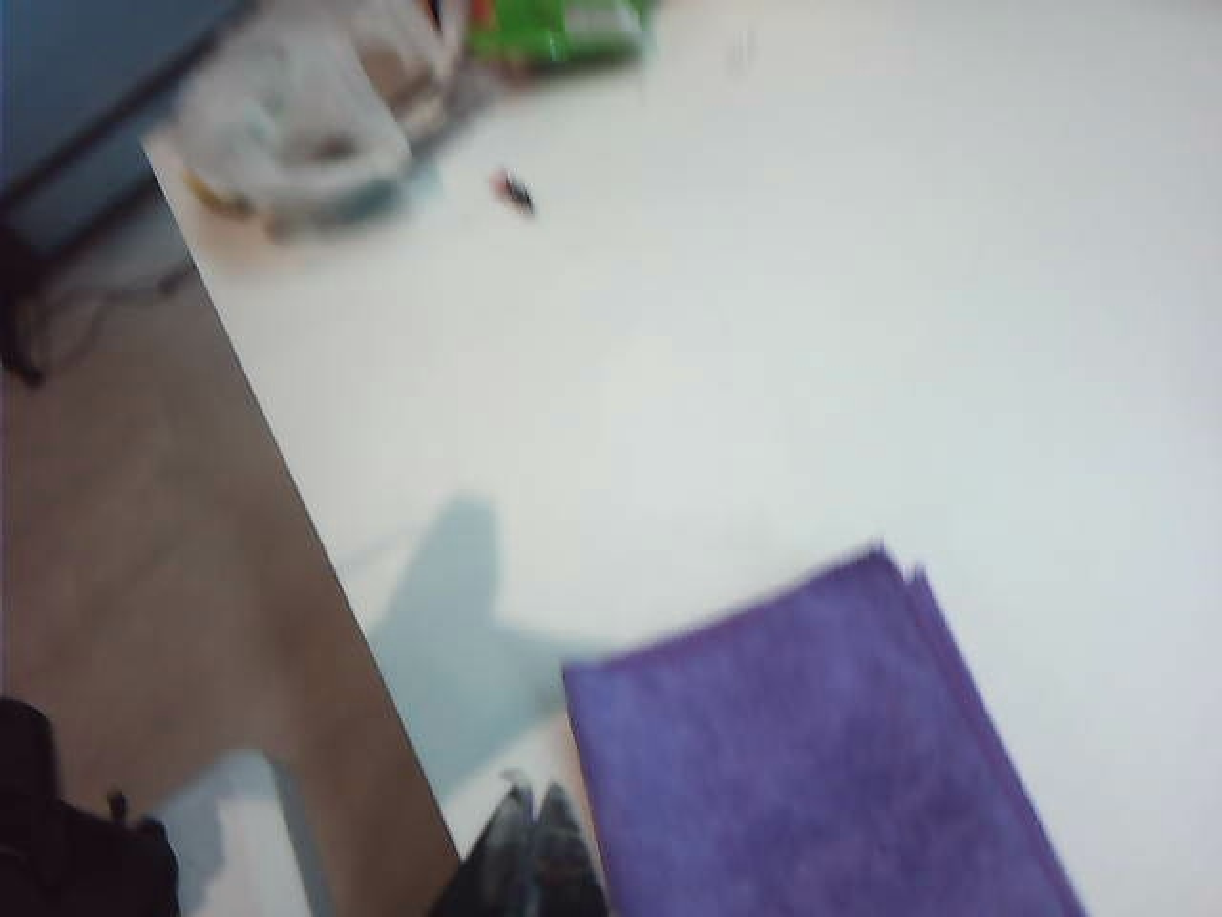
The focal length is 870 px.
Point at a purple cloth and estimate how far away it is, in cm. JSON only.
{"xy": [795, 759], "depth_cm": 32.4}
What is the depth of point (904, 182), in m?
0.473
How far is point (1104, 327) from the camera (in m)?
0.381
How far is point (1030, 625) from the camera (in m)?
0.329
